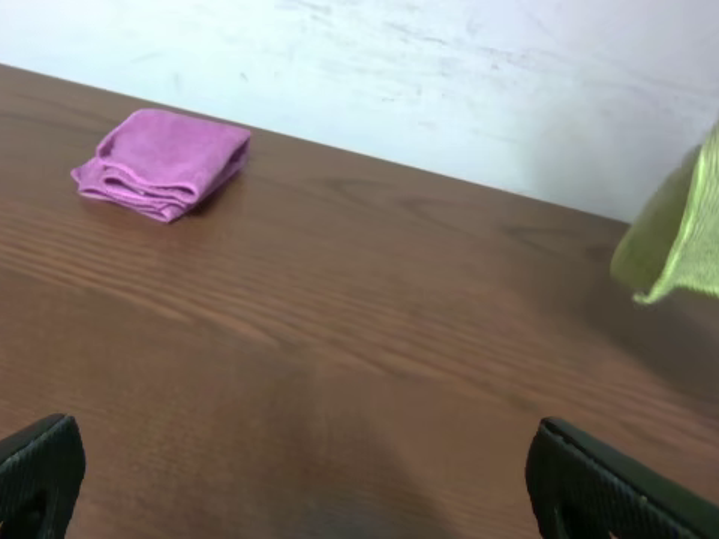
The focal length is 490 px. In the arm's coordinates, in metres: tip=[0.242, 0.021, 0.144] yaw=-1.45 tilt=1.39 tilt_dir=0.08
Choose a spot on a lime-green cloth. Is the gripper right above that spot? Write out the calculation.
Lime-green cloth: pixel (698, 244)
Going straight down, the gripper lands: below the picture
Offset right in the picture: about 0.212 m
Offset up in the picture: about 0.152 m
Picture right, in the arm's axes = (cos(yaw), sin(yaw)) = (cos(-1.45), sin(-1.45)) = (0.121, -0.993)
Picture up, in the arm's axes = (-sin(yaw), cos(yaw)) = (0.993, 0.121)
Move = offset right * picture right + offset up * picture up = 0.212 * (0.121, -0.993) + 0.152 * (0.993, 0.121) = (0.177, -0.192) m
Goal = tip + move = (0.242, 0.021) + (0.177, -0.192) = (0.419, -0.171) m
Distance to move = sqrt(0.177^2 + (-0.192)^2) = 0.261 m
Lined up (within 0.02 m)? 0.261 >= 0.02, so no
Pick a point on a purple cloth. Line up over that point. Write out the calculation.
Purple cloth: pixel (170, 154)
Going straight down, the gripper lands: below the picture
Offset right in the picture: about -0.098 m
Offset up in the picture: about 0.361 m
Picture right, in the arm's axes = (cos(yaw), sin(yaw)) = (cos(-1.45), sin(-1.45)) = (0.121, -0.993)
Picture up, in the arm's axes = (-sin(yaw), cos(yaw)) = (0.993, 0.121)
Move = offset right * picture right + offset up * picture up = -0.098 * (0.121, -0.993) + 0.361 * (0.993, 0.121) = (0.347, 0.141) m
Goal = tip + move = (0.242, 0.021) + (0.347, 0.141) = (0.589, 0.162) m
Distance to move = sqrt(0.347^2 + 0.141^2) = 0.375 m
Lined up before moving (within 0.02 m)? 0.375 >= 0.02, so no
